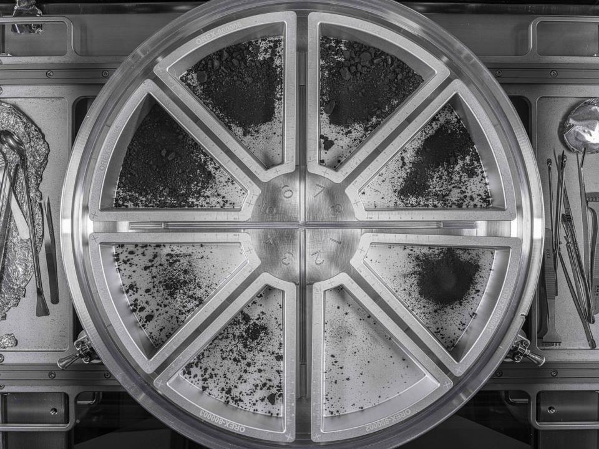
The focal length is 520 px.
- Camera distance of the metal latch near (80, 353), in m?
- around 0.424 metres
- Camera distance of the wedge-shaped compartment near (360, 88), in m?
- around 0.425 metres
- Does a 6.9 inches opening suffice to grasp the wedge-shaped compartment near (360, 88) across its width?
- yep
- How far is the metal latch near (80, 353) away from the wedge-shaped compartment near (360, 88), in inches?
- around 12.4 inches
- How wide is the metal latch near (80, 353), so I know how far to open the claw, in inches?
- around 0.8 inches
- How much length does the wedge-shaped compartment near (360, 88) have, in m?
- around 0.130 metres
